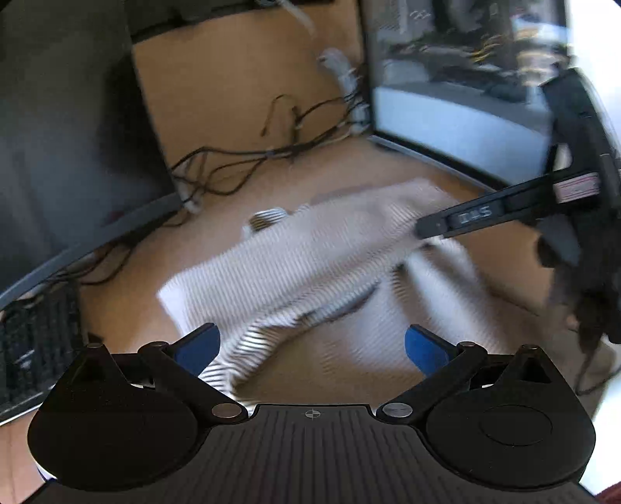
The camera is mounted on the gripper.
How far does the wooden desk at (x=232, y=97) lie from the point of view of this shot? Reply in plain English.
From the viewpoint of this photo, the wooden desk at (x=232, y=97) is 42.6cm away.
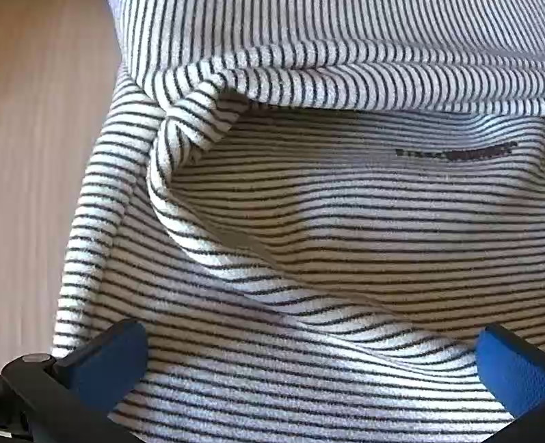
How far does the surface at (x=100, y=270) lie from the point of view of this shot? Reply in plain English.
From the viewpoint of this photo, the surface at (x=100, y=270) is 15.4cm away.
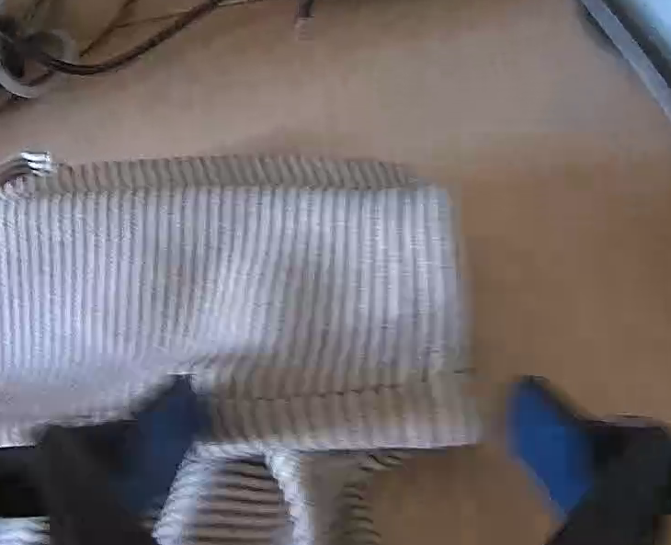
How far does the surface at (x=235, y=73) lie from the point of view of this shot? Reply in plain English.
From the viewpoint of this photo, the surface at (x=235, y=73) is 38.4cm away.
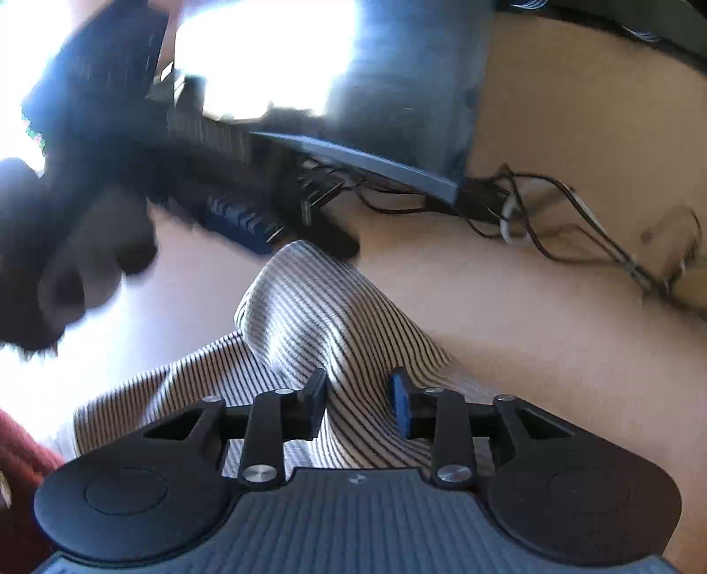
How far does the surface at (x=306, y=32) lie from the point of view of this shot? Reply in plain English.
From the viewpoint of this photo, the surface at (x=306, y=32) is 28.7cm away.
